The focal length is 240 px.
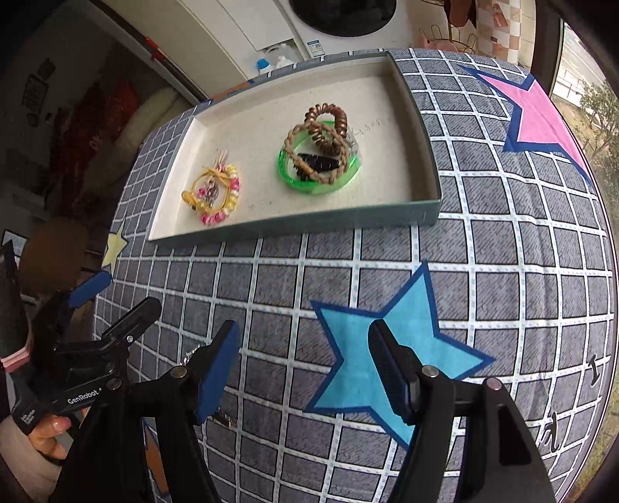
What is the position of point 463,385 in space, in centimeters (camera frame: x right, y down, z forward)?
(6.0, 4.6, 6.5)

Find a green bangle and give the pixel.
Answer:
(321, 182)

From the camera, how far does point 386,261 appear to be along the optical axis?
0.536 ft

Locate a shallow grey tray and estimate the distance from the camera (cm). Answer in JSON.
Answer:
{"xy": [294, 224], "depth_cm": 17.8}

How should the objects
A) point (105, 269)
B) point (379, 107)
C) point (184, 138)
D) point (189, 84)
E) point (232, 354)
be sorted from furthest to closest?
point (189, 84), point (105, 269), point (184, 138), point (379, 107), point (232, 354)

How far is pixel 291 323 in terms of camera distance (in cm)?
18.0

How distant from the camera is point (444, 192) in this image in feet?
0.516

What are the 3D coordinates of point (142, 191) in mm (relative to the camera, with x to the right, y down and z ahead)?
(-294, -134, 350)

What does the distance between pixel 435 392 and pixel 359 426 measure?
0.354 feet

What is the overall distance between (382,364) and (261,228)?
136mm

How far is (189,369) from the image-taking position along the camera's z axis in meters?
0.077

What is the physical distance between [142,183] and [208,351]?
0.425 m

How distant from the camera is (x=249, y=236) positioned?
0.205 metres

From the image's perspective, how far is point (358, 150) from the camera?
0.178 meters

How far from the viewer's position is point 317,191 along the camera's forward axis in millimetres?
190

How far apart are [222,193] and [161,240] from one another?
0.086m

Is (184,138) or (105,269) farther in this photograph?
(105,269)

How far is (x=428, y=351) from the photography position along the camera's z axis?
0.136 meters

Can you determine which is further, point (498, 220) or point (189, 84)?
point (189, 84)
